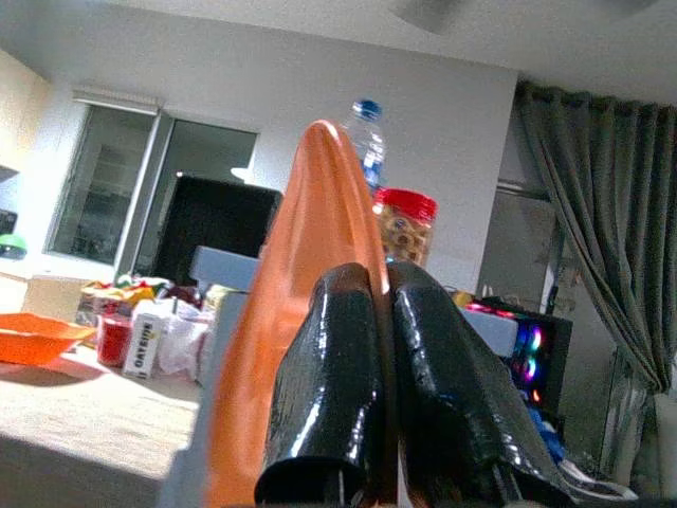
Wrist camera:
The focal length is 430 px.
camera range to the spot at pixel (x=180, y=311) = 78.0 cm
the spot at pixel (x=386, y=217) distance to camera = 60.6 cm
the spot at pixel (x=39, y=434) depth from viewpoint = 44.7 cm
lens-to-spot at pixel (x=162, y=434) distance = 52.6 cm
